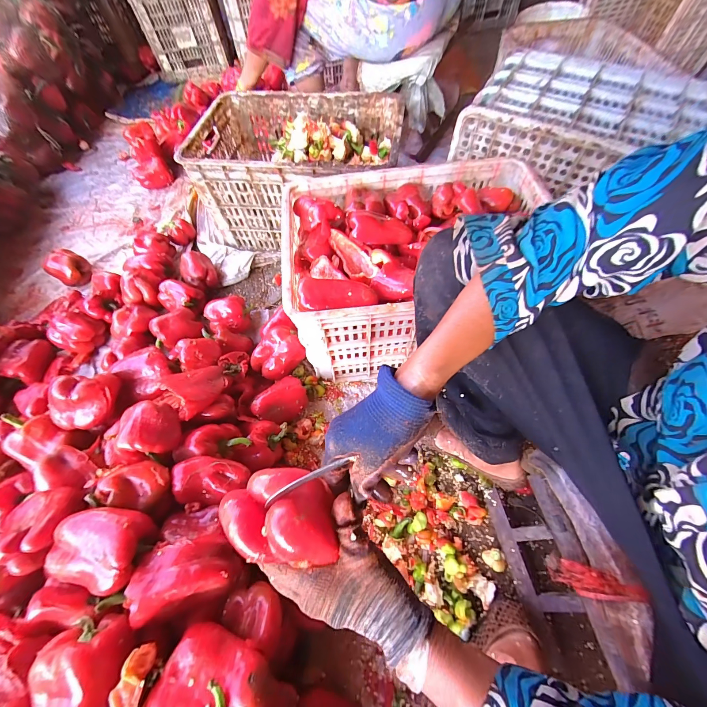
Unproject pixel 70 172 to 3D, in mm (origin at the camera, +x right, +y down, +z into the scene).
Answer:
(-1114, -711, 1179)

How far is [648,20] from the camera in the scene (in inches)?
43.96

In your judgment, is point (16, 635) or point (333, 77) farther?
point (333, 77)

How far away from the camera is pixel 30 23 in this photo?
1.063 meters

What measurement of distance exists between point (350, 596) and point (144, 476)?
14.80 inches

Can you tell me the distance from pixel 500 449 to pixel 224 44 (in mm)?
2321

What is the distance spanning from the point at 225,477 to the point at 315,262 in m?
0.399

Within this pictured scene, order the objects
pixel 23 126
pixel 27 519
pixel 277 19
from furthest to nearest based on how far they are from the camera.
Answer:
1. pixel 23 126
2. pixel 277 19
3. pixel 27 519

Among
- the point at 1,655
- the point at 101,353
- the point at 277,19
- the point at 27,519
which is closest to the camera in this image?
the point at 1,655

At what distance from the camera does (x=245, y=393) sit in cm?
66.5

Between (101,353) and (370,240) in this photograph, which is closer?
(370,240)

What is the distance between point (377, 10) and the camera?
32.08 inches

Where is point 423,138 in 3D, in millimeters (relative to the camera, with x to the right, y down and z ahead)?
(279, -856, 1195)

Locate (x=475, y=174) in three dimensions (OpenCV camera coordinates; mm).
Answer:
(266, -390, 655)

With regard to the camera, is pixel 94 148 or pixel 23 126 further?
pixel 94 148

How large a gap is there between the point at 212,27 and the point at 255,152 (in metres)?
1.164

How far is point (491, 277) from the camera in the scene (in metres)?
0.261

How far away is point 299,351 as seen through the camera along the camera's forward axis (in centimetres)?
67.1

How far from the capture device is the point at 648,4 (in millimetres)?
1089

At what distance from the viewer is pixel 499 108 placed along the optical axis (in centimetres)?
61.7

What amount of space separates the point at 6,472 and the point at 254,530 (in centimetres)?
62.3

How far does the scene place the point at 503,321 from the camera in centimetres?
26.0

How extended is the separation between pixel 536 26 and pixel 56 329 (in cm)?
170.7
